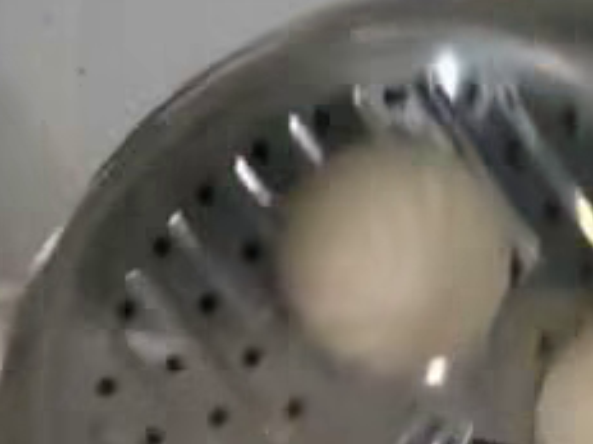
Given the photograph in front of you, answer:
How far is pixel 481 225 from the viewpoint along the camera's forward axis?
0.275 metres

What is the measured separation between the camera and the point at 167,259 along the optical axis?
0.282 meters

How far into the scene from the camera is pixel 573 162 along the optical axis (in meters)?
0.289

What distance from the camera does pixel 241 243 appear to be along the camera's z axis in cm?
28.4

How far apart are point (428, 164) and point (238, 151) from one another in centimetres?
6.1

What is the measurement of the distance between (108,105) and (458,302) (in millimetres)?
217

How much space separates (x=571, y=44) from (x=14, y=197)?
271 millimetres

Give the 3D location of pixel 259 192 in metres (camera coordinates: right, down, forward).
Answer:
(-0.012, -0.009, 0.282)

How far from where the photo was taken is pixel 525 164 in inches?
11.39

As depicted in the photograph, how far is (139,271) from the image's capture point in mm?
281

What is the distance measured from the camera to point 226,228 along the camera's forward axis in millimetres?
282

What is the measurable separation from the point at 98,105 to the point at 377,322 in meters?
0.208

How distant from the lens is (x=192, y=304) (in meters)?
0.285

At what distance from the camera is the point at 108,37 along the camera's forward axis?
409 mm

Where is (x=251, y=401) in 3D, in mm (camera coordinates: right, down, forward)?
(-16, 63, 291)

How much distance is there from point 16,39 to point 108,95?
0.049 meters

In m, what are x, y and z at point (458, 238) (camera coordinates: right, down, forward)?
(0.052, 0.006, 0.270)

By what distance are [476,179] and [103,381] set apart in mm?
145
